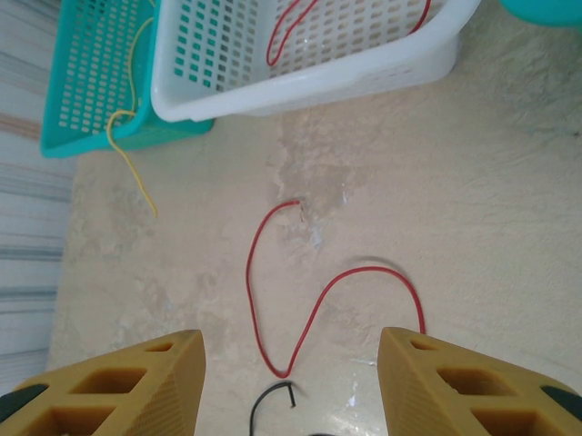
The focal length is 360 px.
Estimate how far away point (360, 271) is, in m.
0.28
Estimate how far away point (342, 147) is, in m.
0.31
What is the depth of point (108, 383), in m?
0.07
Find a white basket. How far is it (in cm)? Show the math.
Pixel: (340, 47)
Opposite edges: (155, 60), (455, 60)
Size in the image = 455 − 155 = 300 px
True size ≈ 24.4 cm
Depth = focal length × true size / size in the image = 360 × 24.4 / 300 = 29.3 cm
